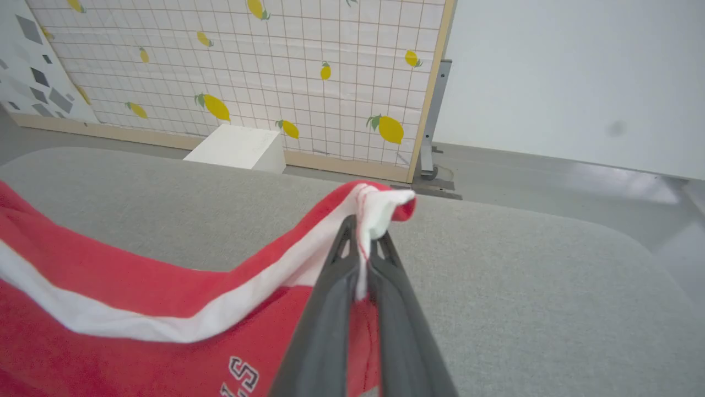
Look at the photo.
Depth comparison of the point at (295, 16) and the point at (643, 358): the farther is the point at (295, 16).
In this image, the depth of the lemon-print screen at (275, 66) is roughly 30.2 in.
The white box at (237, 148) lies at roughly 33.0 in from the camera.
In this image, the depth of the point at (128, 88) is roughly 35.7 in.
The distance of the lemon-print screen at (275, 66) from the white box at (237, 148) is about 10.5 in.
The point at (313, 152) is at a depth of 37.2 in.
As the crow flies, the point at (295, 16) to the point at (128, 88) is 26.7 in.
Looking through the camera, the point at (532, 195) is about 36.6 in away.
